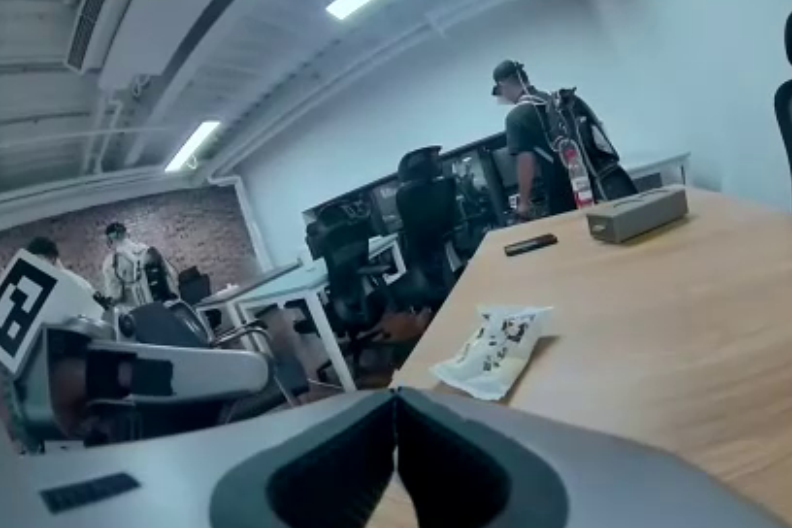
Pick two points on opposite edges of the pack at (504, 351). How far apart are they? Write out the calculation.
Actual size ≈ 7.6 cm
Edges: (476, 331), (525, 367)
Size in the image = √((525 - 476)² + (367 - 331)²) = 61 px
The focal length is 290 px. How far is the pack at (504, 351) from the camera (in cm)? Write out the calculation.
Distance from the camera = focal length × actual size / size in the image = 290 × 7.6 / 61 = 36.1 cm
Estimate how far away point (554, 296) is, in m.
0.492
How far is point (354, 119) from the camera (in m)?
3.472
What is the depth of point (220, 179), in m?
4.166
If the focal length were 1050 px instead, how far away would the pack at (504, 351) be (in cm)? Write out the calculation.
Distance from the camera = focal length × actual size / size in the image = 1050 × 7.6 / 61 = 130.8 cm
